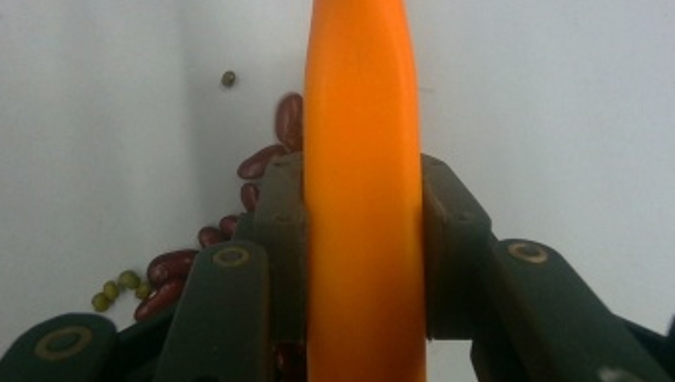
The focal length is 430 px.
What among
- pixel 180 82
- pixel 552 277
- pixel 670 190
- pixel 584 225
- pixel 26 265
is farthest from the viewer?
pixel 670 190

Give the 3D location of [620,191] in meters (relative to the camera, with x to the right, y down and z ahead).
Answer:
(0.128, 0.000, 0.199)

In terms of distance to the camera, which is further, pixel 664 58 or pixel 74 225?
pixel 664 58

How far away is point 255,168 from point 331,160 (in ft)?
0.199

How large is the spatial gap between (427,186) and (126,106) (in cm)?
9.0

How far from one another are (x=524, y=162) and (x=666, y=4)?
0.136 metres

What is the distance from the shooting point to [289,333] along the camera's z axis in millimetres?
79

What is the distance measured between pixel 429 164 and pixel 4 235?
110 millimetres

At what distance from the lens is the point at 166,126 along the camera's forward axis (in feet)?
0.419

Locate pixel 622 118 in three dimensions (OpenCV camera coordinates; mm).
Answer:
(133, -34, 206)

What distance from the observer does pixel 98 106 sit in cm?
12.1

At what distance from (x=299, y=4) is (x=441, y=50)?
0.190ft

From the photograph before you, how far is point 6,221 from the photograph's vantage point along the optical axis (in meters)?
0.109

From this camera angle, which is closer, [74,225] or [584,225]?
[74,225]

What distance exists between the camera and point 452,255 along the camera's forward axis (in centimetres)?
7.8

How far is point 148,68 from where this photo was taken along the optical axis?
0.128 metres

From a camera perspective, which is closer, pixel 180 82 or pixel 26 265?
pixel 26 265

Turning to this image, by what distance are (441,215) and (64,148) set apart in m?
0.103

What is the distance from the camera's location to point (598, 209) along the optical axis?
0.193m

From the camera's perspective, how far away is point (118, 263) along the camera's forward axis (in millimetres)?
118

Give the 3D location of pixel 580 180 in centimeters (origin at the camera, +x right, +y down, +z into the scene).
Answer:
(10.5, -0.5, 19.1)

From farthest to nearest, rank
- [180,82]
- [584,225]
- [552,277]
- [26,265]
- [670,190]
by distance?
[670,190] → [584,225] → [180,82] → [26,265] → [552,277]

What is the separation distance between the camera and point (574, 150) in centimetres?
19.1
